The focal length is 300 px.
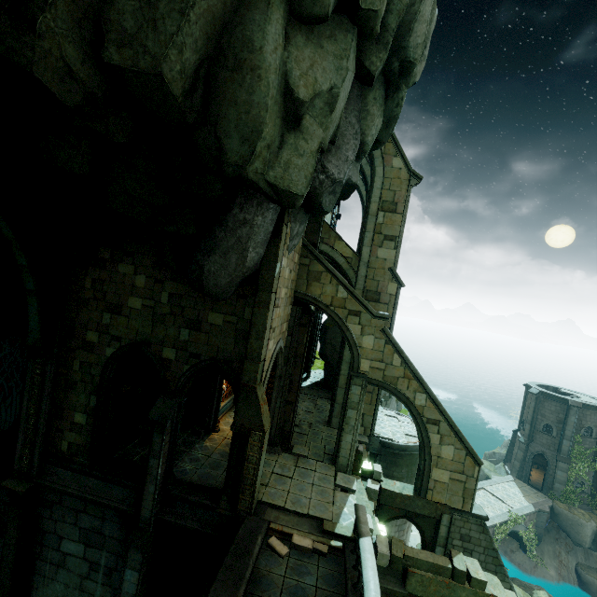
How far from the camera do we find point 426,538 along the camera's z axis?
533 inches

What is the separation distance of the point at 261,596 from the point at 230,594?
949 millimetres

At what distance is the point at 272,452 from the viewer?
14.3 meters

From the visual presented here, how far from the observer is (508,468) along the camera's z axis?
3347 cm

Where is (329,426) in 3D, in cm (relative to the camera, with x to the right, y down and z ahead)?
(190, 781, 1819)

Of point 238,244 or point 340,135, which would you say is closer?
point 238,244

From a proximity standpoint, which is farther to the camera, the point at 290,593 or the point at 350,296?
the point at 350,296

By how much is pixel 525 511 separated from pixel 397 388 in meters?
24.8

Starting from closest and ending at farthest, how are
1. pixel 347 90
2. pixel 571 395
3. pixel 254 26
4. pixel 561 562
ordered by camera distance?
pixel 254 26 < pixel 347 90 < pixel 561 562 < pixel 571 395

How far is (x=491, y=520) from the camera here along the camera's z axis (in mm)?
24250

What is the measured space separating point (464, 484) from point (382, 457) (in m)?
5.53

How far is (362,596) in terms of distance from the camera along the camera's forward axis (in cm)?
734

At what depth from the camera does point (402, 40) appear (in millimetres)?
10328

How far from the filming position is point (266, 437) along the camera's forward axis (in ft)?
34.5

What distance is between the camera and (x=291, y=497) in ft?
37.8

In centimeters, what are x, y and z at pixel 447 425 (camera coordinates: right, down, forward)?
(661, 566, 1327)

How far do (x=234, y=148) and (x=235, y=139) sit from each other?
245 mm

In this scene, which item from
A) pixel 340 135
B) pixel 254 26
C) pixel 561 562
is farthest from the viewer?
pixel 561 562

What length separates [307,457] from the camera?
46.9 ft

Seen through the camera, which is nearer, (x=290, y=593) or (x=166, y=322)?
(x=290, y=593)

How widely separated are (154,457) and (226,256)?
7655mm

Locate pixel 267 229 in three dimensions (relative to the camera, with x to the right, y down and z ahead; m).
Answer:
(-1.05, -2.29, 9.98)

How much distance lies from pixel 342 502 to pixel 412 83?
16516 millimetres
